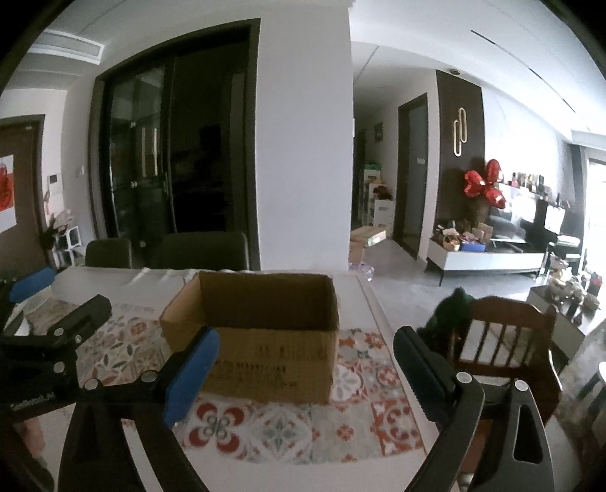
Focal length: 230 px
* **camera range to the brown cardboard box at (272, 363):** 26.5cm
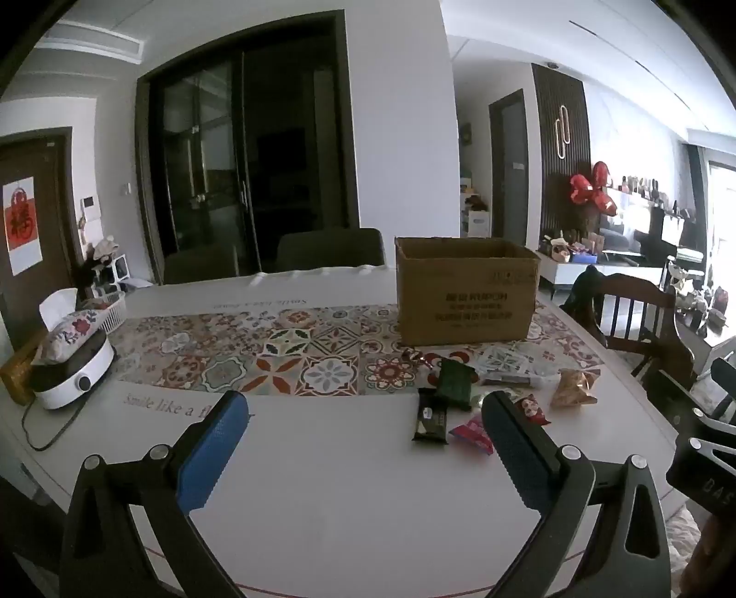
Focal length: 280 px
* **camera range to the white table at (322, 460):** 27.5cm
